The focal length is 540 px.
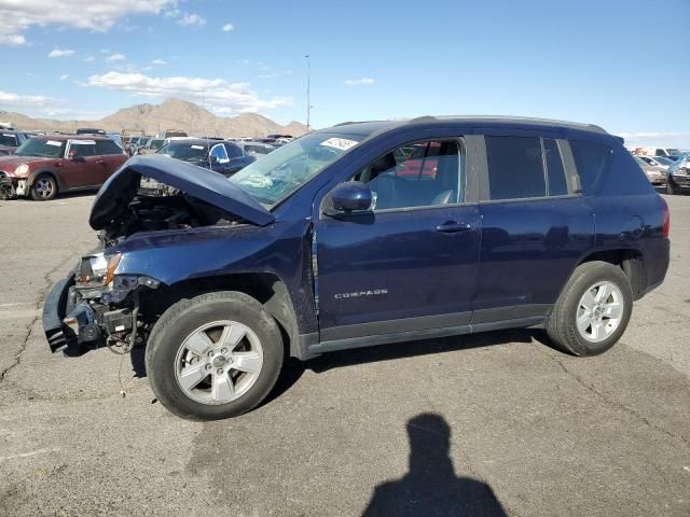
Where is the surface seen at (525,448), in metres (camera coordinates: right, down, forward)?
(1.05, 1.11, 3.11)

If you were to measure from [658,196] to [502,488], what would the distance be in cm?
318

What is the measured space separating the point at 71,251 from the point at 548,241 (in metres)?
6.93

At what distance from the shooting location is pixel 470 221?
3748 mm

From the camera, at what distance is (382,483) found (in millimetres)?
2773

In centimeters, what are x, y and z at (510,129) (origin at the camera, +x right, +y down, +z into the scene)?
(125, -97, 404)

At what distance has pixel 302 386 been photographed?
384cm

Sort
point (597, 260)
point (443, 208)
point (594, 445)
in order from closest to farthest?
point (594, 445) < point (443, 208) < point (597, 260)

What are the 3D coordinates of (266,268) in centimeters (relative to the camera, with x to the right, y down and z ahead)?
(-48, 6, 329)

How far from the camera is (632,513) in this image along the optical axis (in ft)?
8.47

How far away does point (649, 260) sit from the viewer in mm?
4566

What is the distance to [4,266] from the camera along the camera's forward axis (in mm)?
6984

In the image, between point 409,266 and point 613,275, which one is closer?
point 409,266

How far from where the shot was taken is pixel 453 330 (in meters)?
3.90

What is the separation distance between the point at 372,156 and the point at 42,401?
2.72 m

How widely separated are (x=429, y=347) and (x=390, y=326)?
1.05 metres

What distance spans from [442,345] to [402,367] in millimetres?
634

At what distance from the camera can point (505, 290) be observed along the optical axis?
13.1 feet

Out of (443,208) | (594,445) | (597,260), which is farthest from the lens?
(597,260)

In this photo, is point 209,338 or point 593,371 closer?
point 209,338

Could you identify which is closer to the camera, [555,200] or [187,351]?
[187,351]

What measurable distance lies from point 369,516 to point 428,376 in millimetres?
1614

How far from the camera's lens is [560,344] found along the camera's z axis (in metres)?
4.41
